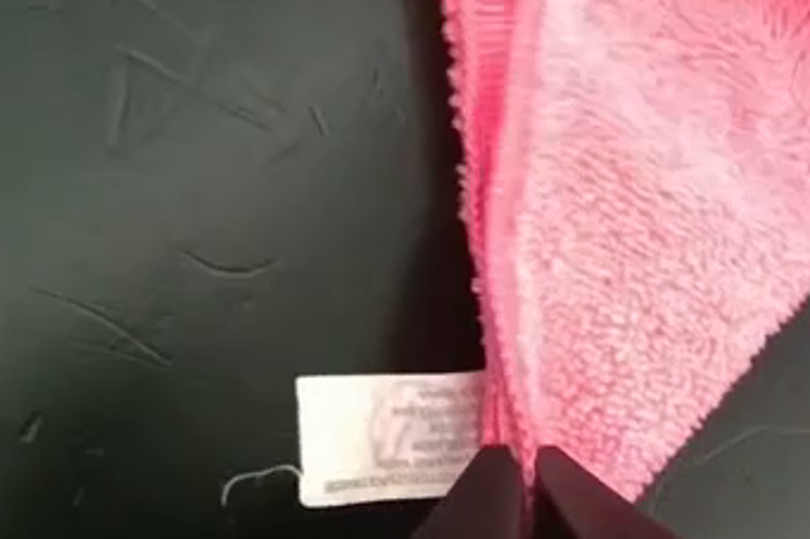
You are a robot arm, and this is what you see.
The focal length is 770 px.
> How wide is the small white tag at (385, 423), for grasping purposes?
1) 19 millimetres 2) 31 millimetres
1
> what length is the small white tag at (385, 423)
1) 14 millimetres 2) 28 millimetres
2
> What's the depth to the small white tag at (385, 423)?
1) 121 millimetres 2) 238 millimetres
1
